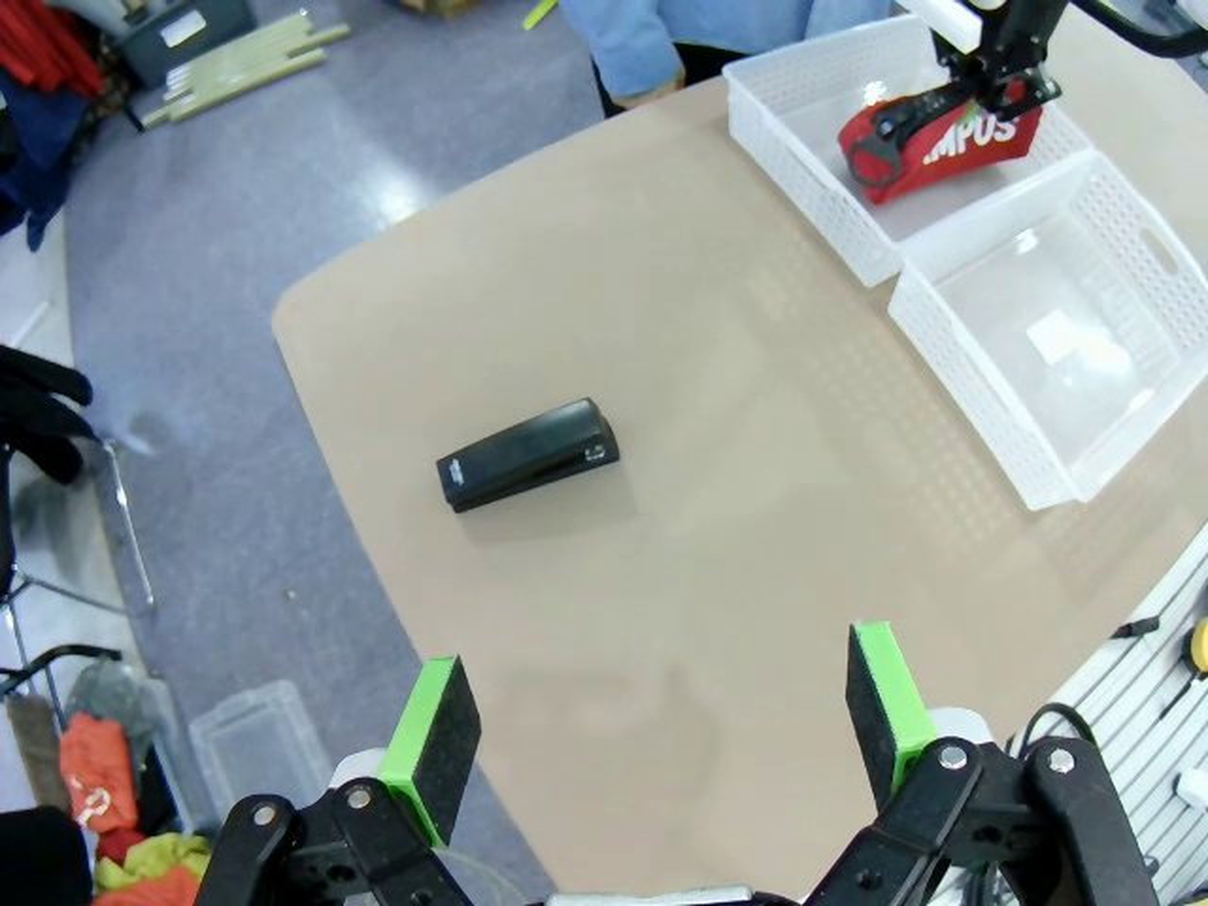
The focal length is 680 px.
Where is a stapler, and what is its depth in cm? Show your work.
Position in the image: (531, 455)
Edge pixels: (441, 483), (610, 427)
Size in pixels = √((610 − 441)² + (483 − 427)²) = 178 px
Physical size ≈ 11.5 cm
Distance from the camera = focal length × physical size / size in pixels = 680 × 11.5 / 178 = 43.9 cm
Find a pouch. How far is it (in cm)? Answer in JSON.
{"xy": [944, 142], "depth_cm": 47.2}
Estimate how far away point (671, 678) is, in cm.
42.6
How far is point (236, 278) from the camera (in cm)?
164.6
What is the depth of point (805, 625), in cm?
43.2
